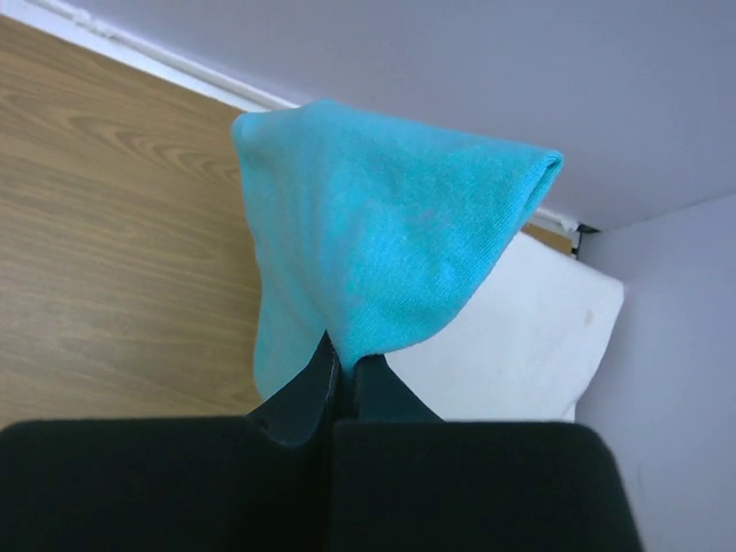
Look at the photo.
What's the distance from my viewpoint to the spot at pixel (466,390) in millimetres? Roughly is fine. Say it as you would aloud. Three hundred eighty millimetres
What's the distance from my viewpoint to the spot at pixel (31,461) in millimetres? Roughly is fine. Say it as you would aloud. Thirty-two millimetres
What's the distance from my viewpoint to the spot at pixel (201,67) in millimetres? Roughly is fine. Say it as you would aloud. Four hundred two millimetres
